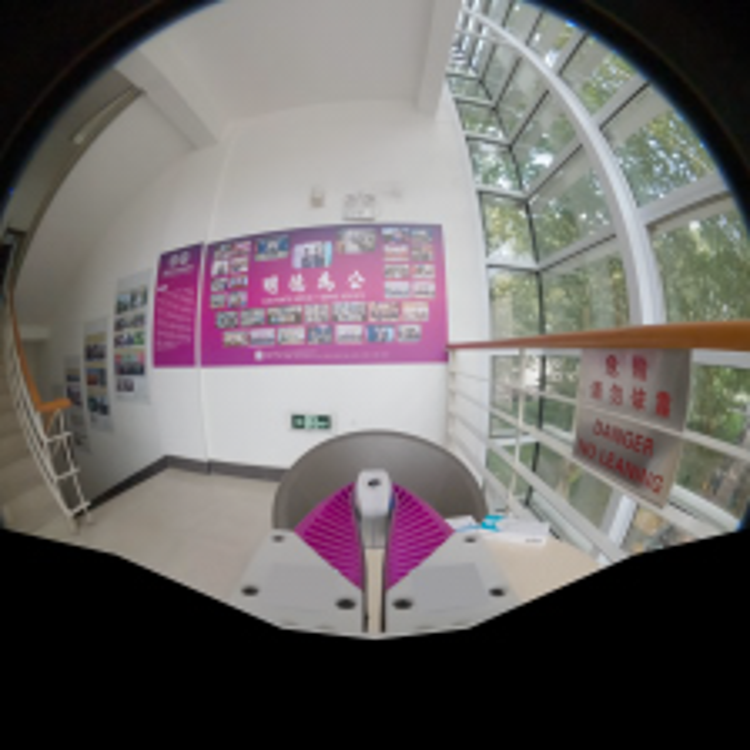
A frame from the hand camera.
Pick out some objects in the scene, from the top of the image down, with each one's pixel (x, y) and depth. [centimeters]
1. purple poster board: [373, 292]; 229.8 cm
2. purple poster board: [175, 303]; 228.8 cm
3. green exit sign: [306, 423]; 240.7 cm
4. gray chair: [413, 463]; 118.0 cm

